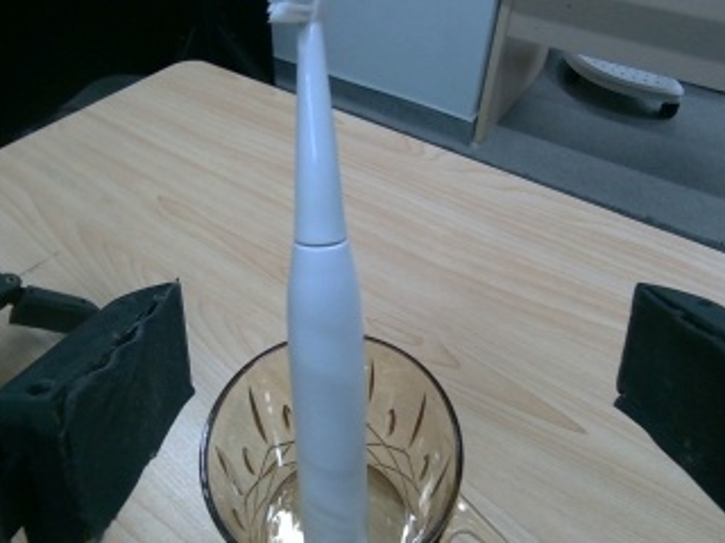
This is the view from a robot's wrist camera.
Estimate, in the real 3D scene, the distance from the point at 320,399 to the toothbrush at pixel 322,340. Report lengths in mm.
~22 millimetres

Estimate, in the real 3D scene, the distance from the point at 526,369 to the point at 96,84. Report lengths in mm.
~1420 millimetres

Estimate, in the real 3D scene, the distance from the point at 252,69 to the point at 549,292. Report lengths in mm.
~1334 millimetres

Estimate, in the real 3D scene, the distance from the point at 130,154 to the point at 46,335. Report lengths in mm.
~183 millimetres

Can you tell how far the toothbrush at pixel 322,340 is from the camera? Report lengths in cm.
The toothbrush at pixel 322,340 sits about 14.6 centimetres away.

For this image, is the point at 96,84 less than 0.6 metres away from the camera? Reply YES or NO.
NO.

